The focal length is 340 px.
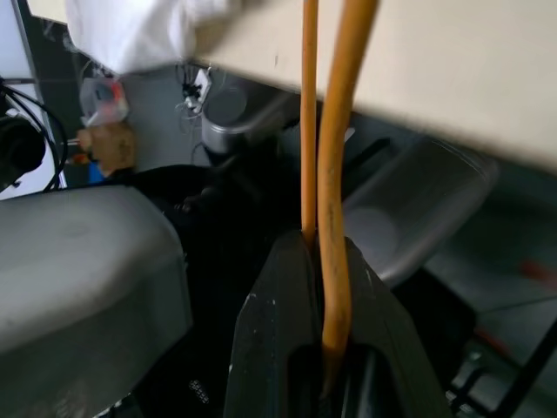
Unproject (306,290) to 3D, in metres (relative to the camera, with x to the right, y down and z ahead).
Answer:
(0.006, 0.016, 0.066)

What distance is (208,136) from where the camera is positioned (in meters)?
0.456

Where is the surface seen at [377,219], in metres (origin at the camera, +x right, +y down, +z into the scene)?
(0.094, 0.010, 0.317)

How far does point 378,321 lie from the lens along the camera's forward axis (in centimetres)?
6.0

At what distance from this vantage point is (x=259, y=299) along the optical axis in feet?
0.218

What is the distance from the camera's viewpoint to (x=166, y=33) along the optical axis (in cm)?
24.8

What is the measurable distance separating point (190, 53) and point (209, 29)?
0.074 feet

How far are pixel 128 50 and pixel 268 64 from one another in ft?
0.408

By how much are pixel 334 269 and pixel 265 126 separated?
0.405 m

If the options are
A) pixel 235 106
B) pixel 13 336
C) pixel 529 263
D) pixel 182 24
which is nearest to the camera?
pixel 13 336

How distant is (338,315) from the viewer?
0.060m

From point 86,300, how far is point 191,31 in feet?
0.628

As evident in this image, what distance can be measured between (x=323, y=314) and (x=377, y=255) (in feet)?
0.841

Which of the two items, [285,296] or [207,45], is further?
[207,45]

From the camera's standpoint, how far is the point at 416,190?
317mm

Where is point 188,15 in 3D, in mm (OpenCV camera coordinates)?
(-60, -133, 233)

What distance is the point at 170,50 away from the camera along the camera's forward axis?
0.836 feet

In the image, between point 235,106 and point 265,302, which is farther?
point 235,106

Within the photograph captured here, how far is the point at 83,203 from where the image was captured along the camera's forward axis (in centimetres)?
25.1

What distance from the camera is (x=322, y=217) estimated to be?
0.217ft

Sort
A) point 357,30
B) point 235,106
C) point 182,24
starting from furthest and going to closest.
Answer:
point 235,106 > point 182,24 > point 357,30

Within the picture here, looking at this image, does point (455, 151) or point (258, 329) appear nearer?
point (258, 329)

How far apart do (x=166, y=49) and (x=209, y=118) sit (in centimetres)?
19.6
